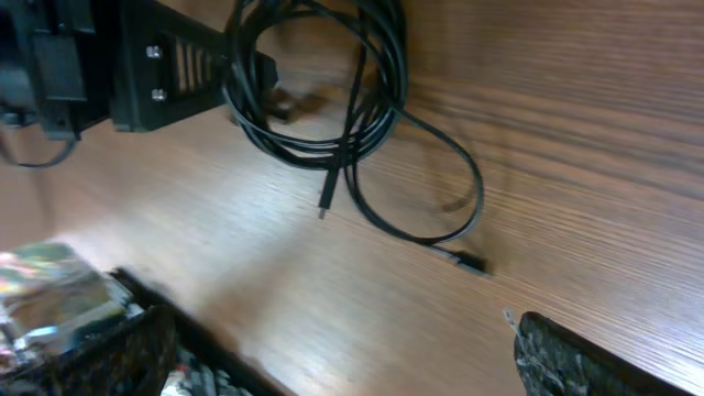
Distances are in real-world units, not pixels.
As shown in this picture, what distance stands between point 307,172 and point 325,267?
0.265ft

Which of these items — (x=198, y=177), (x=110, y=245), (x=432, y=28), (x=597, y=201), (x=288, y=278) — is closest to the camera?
(x=597, y=201)

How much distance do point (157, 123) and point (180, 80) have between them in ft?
0.087

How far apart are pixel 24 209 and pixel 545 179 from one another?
3.313 feet

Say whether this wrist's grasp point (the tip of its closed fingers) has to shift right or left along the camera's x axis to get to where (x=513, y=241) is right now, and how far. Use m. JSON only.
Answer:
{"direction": "right", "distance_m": 0.090}

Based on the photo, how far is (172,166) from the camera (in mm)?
392

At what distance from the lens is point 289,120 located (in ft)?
0.878

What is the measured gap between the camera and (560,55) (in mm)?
158

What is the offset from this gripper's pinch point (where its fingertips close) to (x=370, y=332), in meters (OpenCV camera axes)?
(0.017, 0.074, 0.190)

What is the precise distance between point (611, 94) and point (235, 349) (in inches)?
17.37

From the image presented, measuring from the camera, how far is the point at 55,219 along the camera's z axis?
2.513 ft

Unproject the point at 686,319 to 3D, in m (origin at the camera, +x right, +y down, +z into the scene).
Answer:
(0.152, 0.055, 0.160)

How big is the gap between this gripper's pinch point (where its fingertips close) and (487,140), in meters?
0.135

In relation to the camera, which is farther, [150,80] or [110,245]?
[110,245]

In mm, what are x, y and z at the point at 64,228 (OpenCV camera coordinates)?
(-599, 66, 744)

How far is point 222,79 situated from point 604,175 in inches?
8.01

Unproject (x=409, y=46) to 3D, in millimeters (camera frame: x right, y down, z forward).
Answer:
(34, -83, 197)

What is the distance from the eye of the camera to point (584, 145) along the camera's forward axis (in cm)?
16.3

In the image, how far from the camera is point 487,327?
0.221m

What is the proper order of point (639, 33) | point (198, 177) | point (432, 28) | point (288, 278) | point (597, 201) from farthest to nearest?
point (198, 177) → point (288, 278) → point (432, 28) → point (597, 201) → point (639, 33)

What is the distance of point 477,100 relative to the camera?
7.26 inches

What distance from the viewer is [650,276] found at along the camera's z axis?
0.534 ft

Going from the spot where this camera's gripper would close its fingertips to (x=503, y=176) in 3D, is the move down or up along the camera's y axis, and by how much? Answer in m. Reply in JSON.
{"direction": "up", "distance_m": 0.046}

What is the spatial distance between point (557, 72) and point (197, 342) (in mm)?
509

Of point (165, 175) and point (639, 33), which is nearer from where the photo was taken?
point (639, 33)

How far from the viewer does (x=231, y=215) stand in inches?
13.82

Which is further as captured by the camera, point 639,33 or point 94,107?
point 94,107
